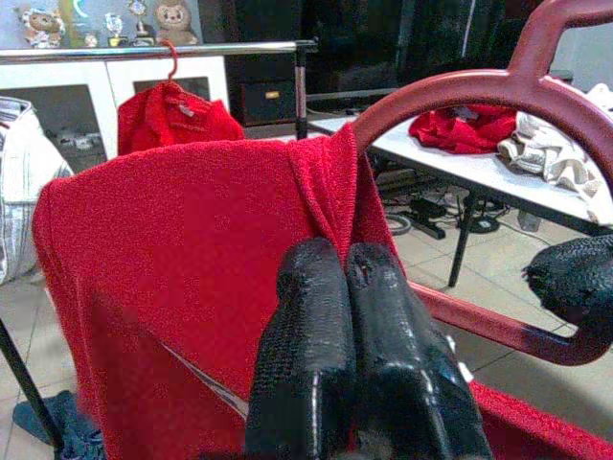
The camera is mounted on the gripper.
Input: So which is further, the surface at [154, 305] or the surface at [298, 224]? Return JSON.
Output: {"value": "surface at [154, 305]"}
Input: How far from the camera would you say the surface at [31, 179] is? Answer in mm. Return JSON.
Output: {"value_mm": 592}
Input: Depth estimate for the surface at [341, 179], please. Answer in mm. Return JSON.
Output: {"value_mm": 96}
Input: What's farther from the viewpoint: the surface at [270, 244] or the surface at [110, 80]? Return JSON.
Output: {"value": "surface at [110, 80]"}
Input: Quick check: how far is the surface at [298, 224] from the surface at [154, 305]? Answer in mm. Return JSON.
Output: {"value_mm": 67}
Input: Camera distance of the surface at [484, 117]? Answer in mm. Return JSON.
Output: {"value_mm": 750}
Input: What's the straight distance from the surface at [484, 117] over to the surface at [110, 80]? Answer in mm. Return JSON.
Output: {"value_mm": 1085}
